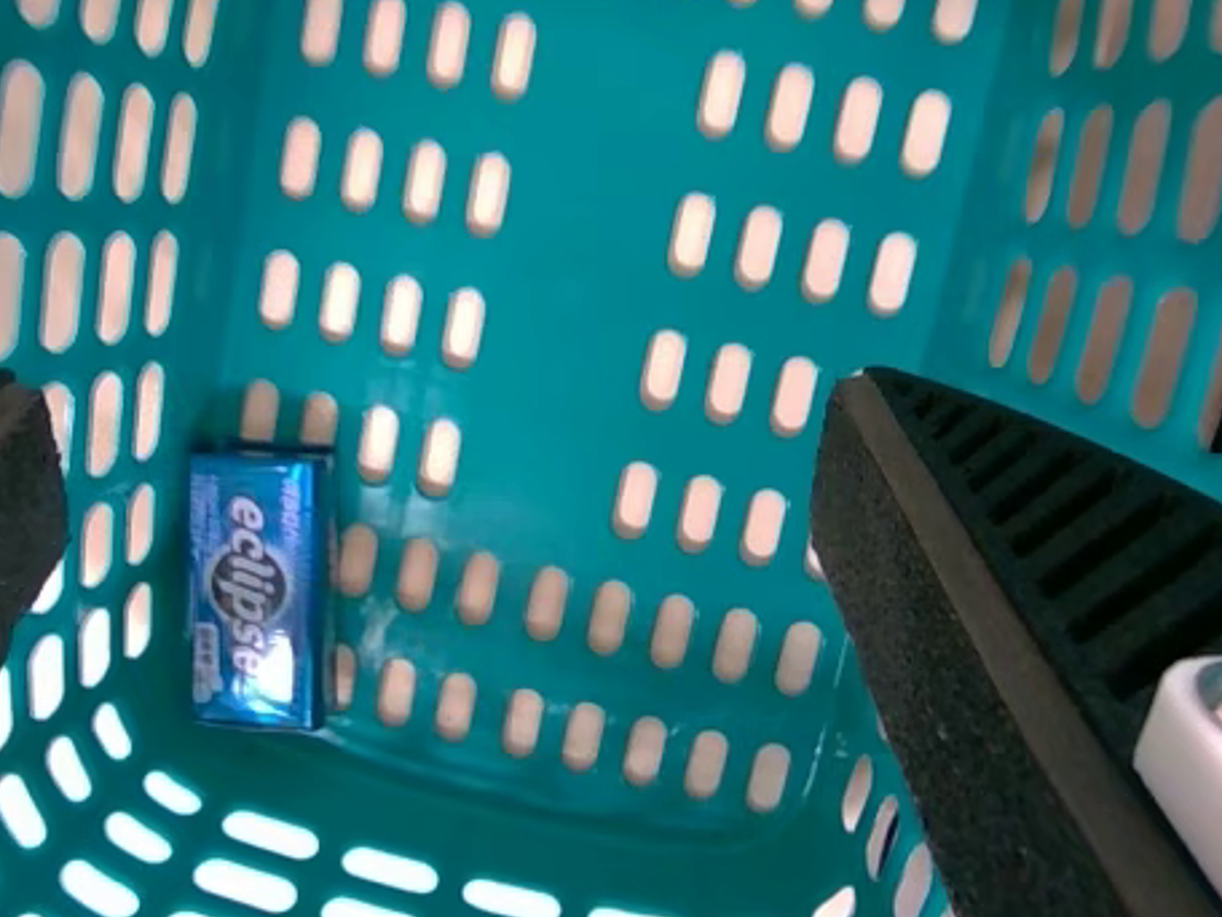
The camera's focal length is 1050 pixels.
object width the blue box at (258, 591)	3.7 cm
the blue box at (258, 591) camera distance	28.4 cm
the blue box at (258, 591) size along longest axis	7.8 cm
